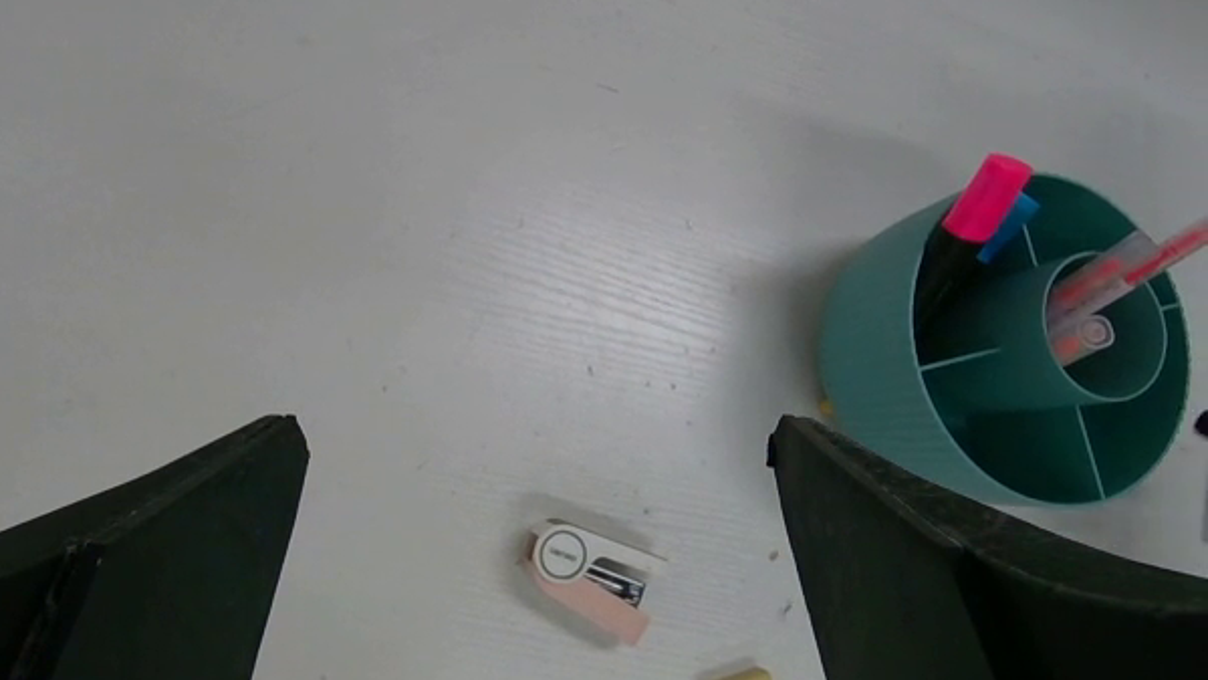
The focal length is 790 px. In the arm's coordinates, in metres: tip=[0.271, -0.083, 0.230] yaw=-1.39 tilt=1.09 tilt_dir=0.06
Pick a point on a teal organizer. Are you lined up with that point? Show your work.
Teal organizer: pixel (981, 416)
Going straight down, the gripper lands at: (443, 471)
Error right in the picture ≈ 0.253 m
Error up in the picture ≈ 0.026 m
Picture right, in the arm's axes = (cos(yaw), sin(yaw)) = (cos(-1.39), sin(-1.39)) = (0.180, -0.984)
Picture up, in the arm's axes = (-sin(yaw), cos(yaw)) = (0.984, 0.180)
Move = error right × picture right + error up × picture up = 0.253 × (0.180, -0.984) + 0.026 × (0.984, 0.180) = (0.071, -0.244) m
Goal = tip + move = (0.271, -0.083) + (0.071, -0.244) = (0.342, -0.327) m
Distance to move = √(0.071² + (-0.244)²) = 0.254 m
Lined up (within 0.02 m)? 0.254 ≥ 0.02, so no
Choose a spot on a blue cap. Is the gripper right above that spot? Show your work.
Blue cap: pixel (1027, 206)
Going straight down, the gripper lands at: (443, 471)
Error right in the picture ≈ 0.233 m
Error up in the picture ≈ 0.108 m
Picture right, in the arm's axes = (cos(yaw), sin(yaw)) = (cos(-1.39), sin(-1.39)) = (0.180, -0.984)
Picture up, in the arm's axes = (-sin(yaw), cos(yaw)) = (0.984, 0.180)
Move = error right × picture right + error up × picture up = 0.233 × (0.180, -0.984) + 0.108 × (0.984, 0.180) = (0.148, -0.210) m
Goal = tip + move = (0.271, -0.083) + (0.148, -0.210) = (0.419, -0.293) m
Distance to move = √(0.148² + (-0.210)²) = 0.257 m
Lined up (within 0.02 m)? 0.257 ≥ 0.02, so no
